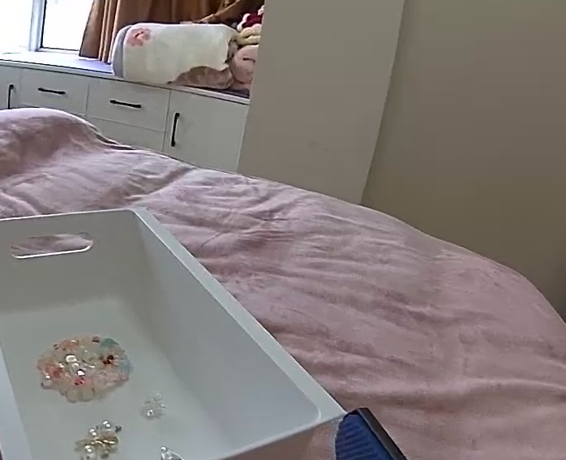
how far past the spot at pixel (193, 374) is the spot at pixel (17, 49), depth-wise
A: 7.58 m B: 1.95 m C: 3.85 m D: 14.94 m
B
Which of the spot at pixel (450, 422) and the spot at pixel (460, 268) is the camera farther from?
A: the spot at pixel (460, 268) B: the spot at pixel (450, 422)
A
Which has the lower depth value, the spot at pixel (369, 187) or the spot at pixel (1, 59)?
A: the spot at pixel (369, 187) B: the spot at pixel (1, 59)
A
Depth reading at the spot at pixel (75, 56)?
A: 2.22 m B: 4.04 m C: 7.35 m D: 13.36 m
A
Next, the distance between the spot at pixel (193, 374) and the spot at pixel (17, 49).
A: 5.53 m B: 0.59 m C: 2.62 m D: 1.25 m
C
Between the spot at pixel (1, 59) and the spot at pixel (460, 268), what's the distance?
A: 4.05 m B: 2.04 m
B
